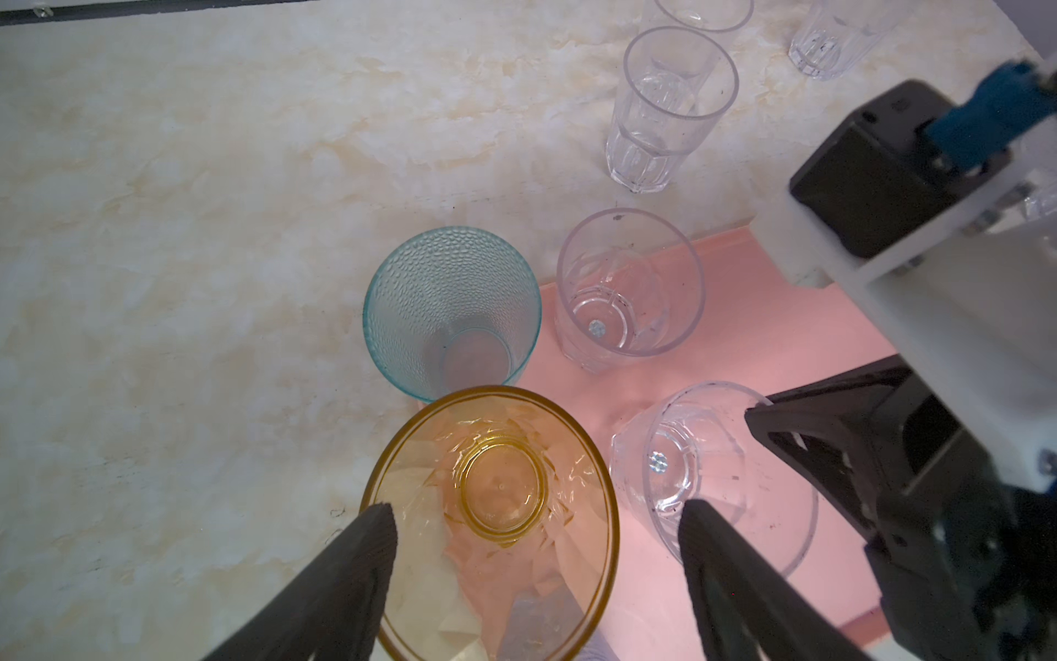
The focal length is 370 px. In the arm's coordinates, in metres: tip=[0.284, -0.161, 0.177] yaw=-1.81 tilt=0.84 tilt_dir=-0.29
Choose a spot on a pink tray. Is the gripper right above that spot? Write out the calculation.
Pink tray: at (779, 336)
Where the gripper would land: (517, 491)
Error right in the picture ≈ 0.209 m
Error up in the picture ≈ 0.104 m
Picture right, in the arm's axes = (cos(yaw), sin(yaw)) = (cos(-1.81), sin(-1.81)) = (-0.237, -0.972)
Picture up, in the arm's axes = (-sin(yaw), cos(yaw)) = (0.972, -0.237)
Move = error right × picture right + error up × picture up = 0.209 × (-0.237, -0.972) + 0.104 × (0.972, -0.237) = (0.052, -0.228) m
Goal = tip + move = (0.284, -0.161) + (0.052, -0.228) = (0.336, -0.389) m
Length of the move = √(0.052² + (-0.228)²) = 0.234 m
Lined up (within 0.02 m)? 0.234 ≥ 0.02, so no
